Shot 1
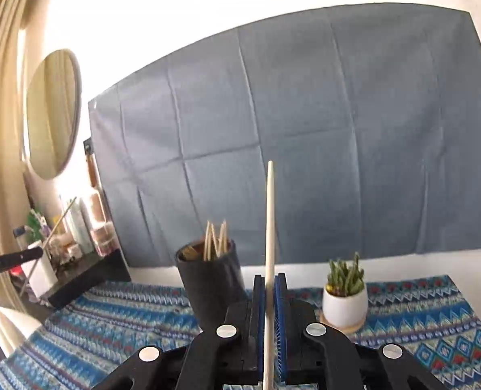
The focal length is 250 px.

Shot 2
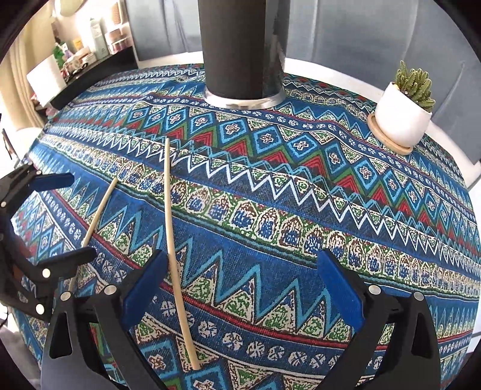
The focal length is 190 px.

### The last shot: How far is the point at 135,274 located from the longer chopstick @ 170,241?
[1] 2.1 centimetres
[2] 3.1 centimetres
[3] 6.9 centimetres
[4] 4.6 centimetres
4

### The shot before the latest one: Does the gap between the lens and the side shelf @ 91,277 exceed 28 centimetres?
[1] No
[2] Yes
2

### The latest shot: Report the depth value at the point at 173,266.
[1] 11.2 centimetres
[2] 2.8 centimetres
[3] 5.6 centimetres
1

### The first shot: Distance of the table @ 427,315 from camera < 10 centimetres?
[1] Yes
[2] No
2

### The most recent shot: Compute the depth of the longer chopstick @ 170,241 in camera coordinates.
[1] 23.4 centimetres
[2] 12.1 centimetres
2

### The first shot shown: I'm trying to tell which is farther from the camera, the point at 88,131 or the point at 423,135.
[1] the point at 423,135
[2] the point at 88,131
2

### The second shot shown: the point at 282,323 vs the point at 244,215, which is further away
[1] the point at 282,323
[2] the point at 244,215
2

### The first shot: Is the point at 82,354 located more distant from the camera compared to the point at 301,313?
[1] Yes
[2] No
1

